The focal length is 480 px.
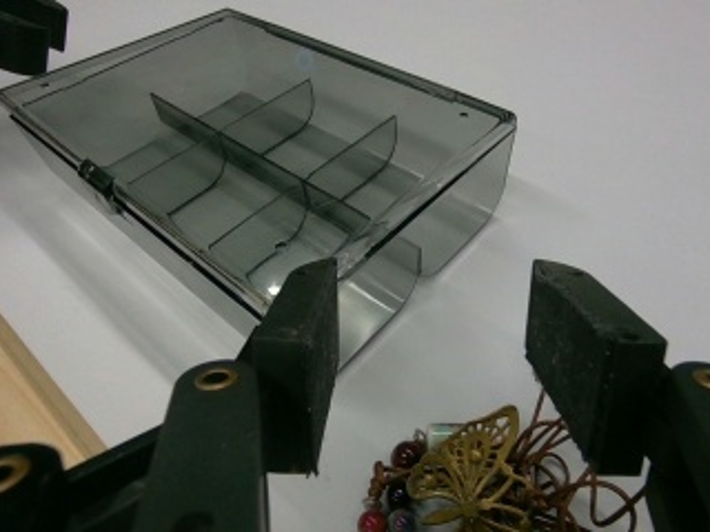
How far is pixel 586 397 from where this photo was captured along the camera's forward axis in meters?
0.072

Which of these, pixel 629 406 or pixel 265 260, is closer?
pixel 629 406

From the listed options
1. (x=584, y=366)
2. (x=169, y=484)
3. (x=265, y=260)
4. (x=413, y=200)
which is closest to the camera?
(x=169, y=484)

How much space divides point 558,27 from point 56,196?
33.1 centimetres

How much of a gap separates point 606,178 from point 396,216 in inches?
5.22

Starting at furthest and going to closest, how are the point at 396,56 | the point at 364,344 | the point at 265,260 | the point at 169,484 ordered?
the point at 396,56, the point at 265,260, the point at 364,344, the point at 169,484

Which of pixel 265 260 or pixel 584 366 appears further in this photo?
pixel 265 260

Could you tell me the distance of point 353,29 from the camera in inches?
13.86

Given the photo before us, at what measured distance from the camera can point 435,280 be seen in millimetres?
195

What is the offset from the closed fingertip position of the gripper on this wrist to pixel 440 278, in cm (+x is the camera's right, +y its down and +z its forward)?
(1.8, -0.1, 8.4)

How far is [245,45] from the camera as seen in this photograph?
0.906 feet

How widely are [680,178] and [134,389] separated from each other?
25.3 centimetres

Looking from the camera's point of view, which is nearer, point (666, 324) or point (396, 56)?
point (666, 324)

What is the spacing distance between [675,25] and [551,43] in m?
0.093

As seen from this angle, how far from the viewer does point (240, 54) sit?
0.285 meters

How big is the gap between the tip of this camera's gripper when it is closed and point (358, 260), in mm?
38

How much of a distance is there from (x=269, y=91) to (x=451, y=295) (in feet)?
0.582

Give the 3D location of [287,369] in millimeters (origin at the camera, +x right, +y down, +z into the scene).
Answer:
(-9, 15, 69)

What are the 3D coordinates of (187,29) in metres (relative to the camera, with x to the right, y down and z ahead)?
(-0.087, -0.124, 0.258)

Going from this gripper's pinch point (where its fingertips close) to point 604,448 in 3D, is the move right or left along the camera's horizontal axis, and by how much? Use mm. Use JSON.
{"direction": "right", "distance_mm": 20}

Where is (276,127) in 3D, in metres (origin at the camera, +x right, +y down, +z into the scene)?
(-0.041, -0.073, 0.256)

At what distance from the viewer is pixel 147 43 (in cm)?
24.8

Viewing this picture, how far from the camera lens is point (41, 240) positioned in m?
0.233

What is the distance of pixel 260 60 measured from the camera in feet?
0.905

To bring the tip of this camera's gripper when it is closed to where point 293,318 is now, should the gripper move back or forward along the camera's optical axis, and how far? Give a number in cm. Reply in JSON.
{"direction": "back", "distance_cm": 3.7}

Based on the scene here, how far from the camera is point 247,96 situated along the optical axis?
29.9 centimetres

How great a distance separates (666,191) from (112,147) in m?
0.277
